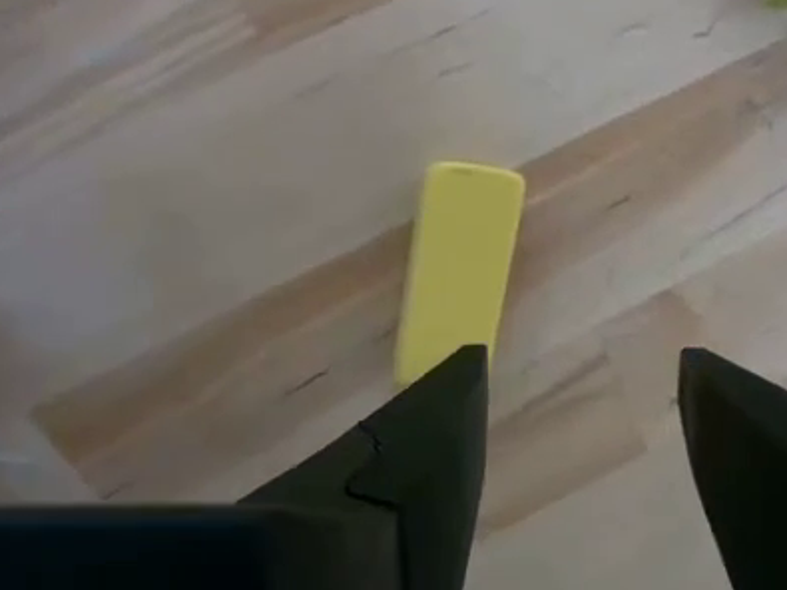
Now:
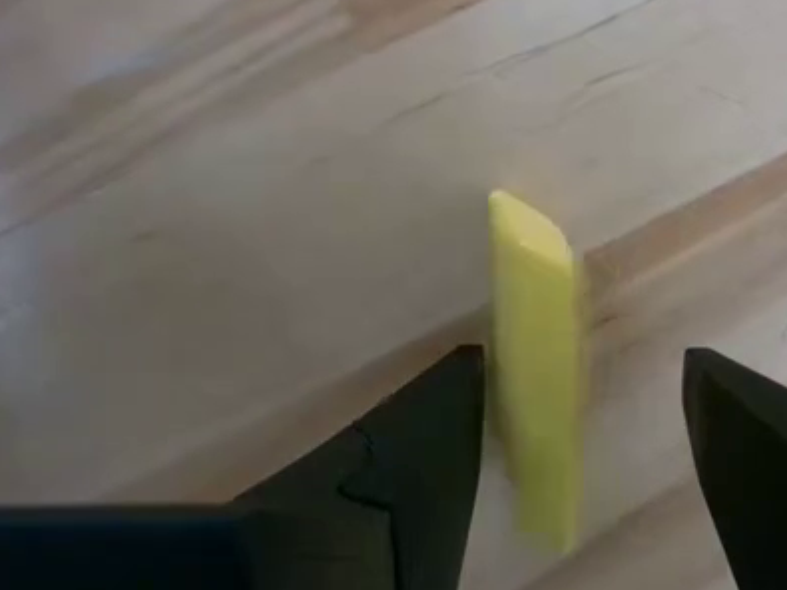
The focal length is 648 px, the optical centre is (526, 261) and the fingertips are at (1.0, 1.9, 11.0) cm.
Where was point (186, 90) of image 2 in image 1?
[141, 77]
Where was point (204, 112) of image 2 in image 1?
[153, 94]
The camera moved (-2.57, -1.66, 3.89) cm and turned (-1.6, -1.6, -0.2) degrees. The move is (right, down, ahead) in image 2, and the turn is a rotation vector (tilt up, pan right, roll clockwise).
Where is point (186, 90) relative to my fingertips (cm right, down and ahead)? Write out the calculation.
Same point in image 1: (141, 77)
Lens distortion: small, but the parallax is too slight for a reliable depth
Estimated depth ≈ 9.1 cm
Right of the camera = (x − centre x) × depth ÷ focal length = (186 − 526) × 9.1 ÷ 648 = -4.8 cm
Down from the camera = (y − centre y) × depth ÷ focal length = (90 − 261) × 9.1 ÷ 648 = -2.4 cm
Offset = (right, down, depth) − fingertips = (-4.8, -2.4, 9.1) − (1.0, 1.9, 11.0) = (-5.8, -4.3, -1.9) cm
Between the fingers? no
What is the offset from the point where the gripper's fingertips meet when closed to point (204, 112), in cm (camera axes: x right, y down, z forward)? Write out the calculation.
Same point in image 1: (153, 94)
Lens distortion: small
Corrected for the turn = (153, 94) rotated by (1.6, 1.6, 0.2) degrees = (175, 76)
Parallax in y = 76 − 112 = -36 px
Pixels from centre = 76 − 261 = -185 px
Depth = (focal length × move down − pixels from centre × move ahead) ÷ parallax = (648 × (-1.66) − (-185) × 3.89) ÷ (-36) = (-1075.68 − (-719.65)) ÷ (-36) = -356.03 ÷ (-36) = 9.9 cm
Right of the camera = (x − centre x) × depth ÷ focal length = (204 − 526) × 9.9 ÷ 648 = -4.9 cm
Down from the camera = (y − centre y) × depth ÷ focal length = (112 − 261) × 9.9 ÷ 648 = -2.3 cm
Offset = (right, down, depth) − fingertips = (-4.9, -2.3, 9.9) − (1.0, 1.9, 11.0) = (-5.9, -4.2, -1.1) cm
Between the fingers? no
